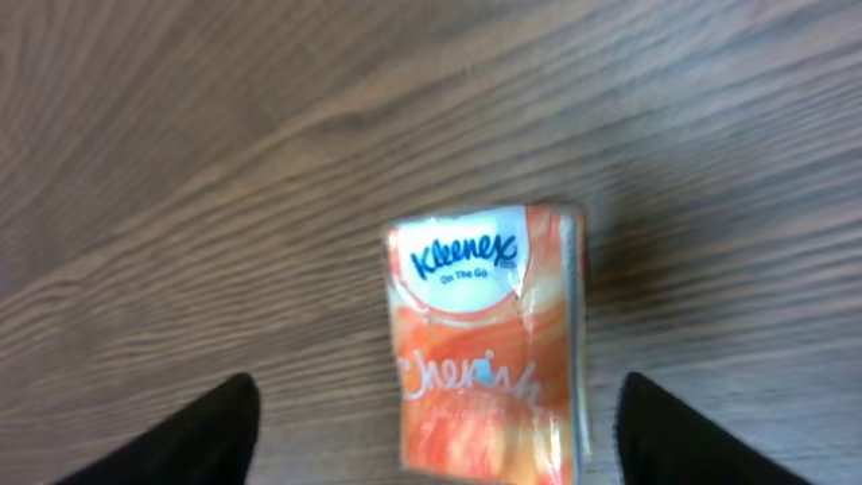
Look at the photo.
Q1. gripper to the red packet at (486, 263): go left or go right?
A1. right

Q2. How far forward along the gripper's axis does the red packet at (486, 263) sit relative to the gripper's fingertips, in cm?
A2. 2.4cm

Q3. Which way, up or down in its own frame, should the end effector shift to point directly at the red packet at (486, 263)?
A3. up

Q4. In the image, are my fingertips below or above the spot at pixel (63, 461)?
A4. above

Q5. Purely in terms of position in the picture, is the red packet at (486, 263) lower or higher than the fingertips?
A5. higher

